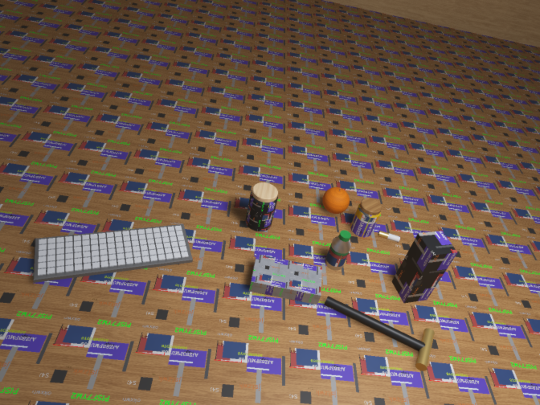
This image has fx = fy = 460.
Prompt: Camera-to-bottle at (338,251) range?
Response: about 4.0 feet

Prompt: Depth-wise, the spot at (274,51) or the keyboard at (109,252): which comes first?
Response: the keyboard at (109,252)

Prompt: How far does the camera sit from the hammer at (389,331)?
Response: about 3.6 feet

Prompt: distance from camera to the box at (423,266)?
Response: about 3.7 feet

